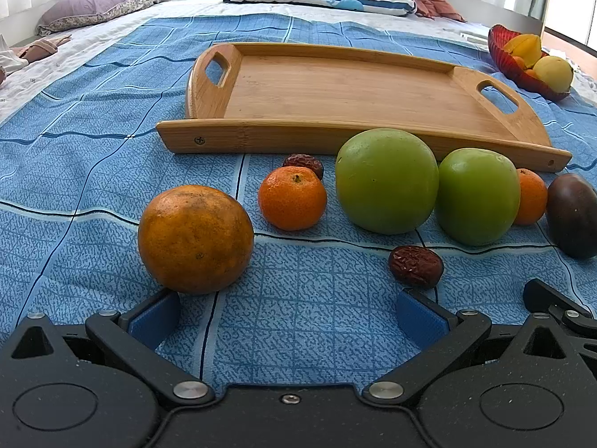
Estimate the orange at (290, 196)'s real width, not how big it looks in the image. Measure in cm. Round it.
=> 4 cm.
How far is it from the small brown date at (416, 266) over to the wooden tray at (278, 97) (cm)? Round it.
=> 22 cm.
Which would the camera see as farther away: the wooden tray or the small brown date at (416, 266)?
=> The wooden tray.
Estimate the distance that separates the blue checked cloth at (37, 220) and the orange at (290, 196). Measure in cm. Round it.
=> 17 cm.
